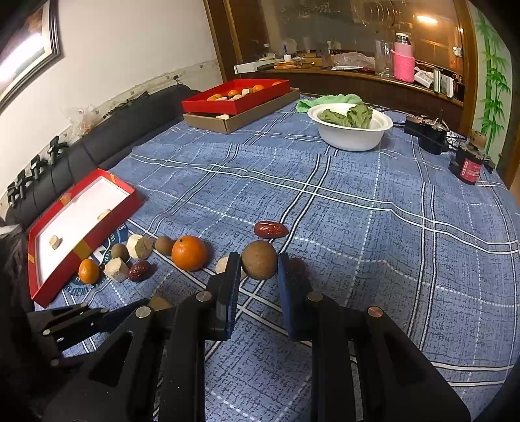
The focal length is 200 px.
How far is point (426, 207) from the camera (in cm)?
18.0
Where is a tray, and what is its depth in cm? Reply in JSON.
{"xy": [195, 104], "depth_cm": 47.8}
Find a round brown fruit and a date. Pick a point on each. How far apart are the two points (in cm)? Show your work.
Round brown fruit: pixel (163, 243), depth ≈ 19.3 cm
Date: pixel (264, 229), depth ≈ 19.4 cm
Gap across the image ≈ 10.8 cm
Depth gap = 19.4 - 19.3 = 0.1 cm
Distance = sqrt(gap across the image^2 + depth gap^2) = sqrt(10.8^2 + 0.1^2) = 10.8 cm
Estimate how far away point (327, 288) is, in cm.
14.8
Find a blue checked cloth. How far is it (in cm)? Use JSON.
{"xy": [385, 229], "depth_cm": 17.5}
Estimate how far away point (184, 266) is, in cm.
17.2
